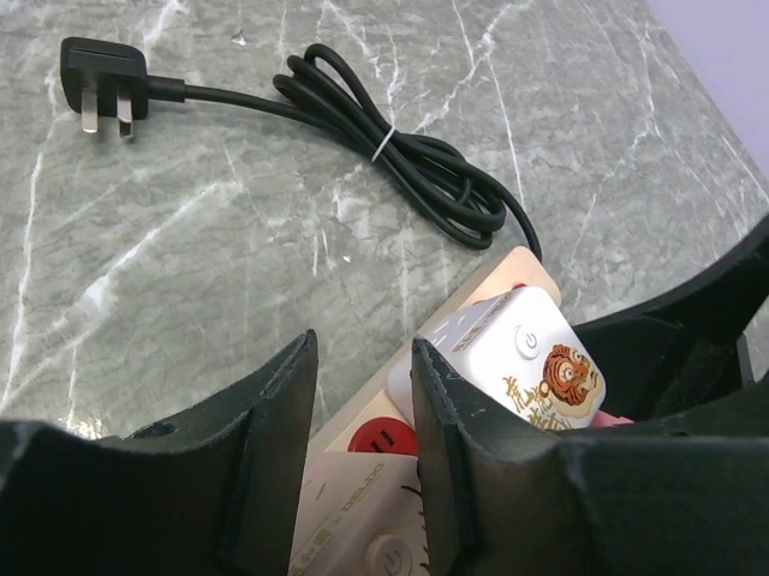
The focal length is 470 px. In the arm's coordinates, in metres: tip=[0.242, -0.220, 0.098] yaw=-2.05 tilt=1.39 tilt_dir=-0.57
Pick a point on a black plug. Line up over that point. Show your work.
Black plug: at (105, 81)
Going straight down, the gripper lands at: (289, 406)
Offset right in the picture ≈ -0.111 m
Offset up in the picture ≈ 0.131 m
Picture right, in the arm's axes = (cos(yaw), sin(yaw)) = (cos(-2.05), sin(-2.05)) = (-0.461, -0.887)
Picture up, in the arm's axes = (-sin(yaw), cos(yaw)) = (0.887, -0.461)
Move = offset right × picture right + offset up × picture up = -0.111 × (-0.461, -0.887) + 0.131 × (0.887, -0.461) = (0.167, 0.038) m
Target = tip + move = (0.242, -0.220) + (0.167, 0.038) = (0.409, -0.182) m
Distance to move = √(0.167² + 0.038²) = 0.171 m
Lined up before the move (within 0.02 m)? 0.171 ≥ 0.02, so no
